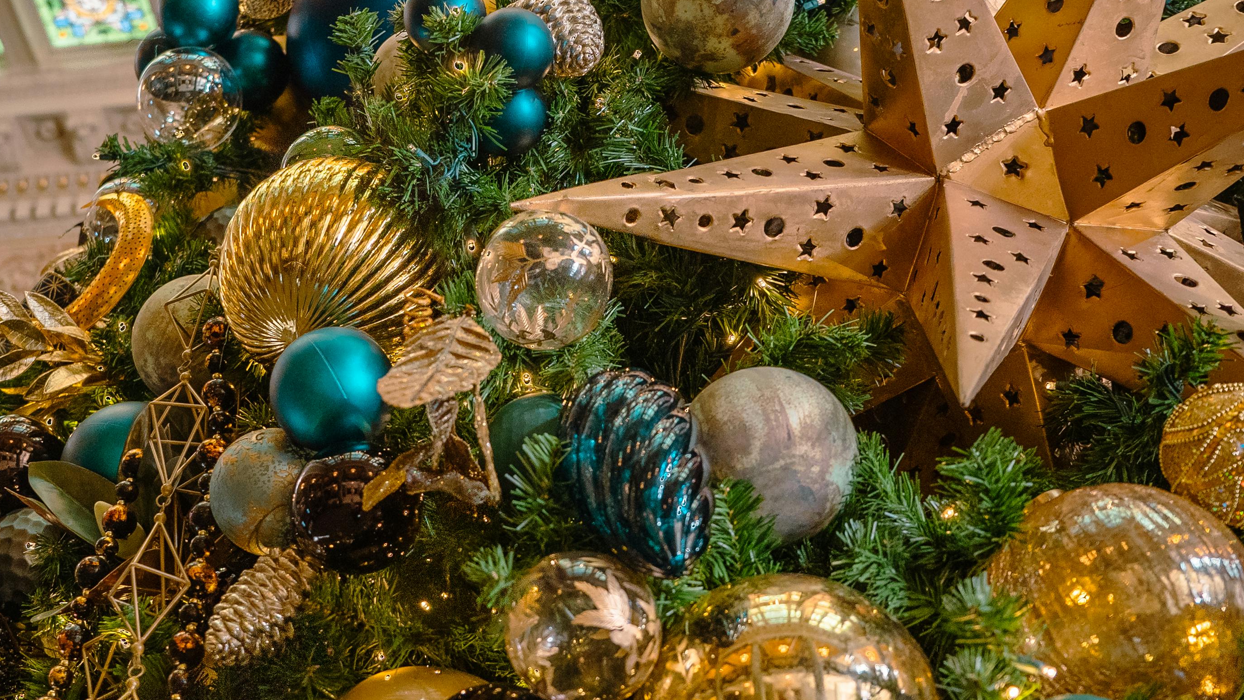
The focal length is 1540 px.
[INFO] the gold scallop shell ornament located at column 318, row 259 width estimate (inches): 6.6
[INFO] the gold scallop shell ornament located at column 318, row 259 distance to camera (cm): 123.1
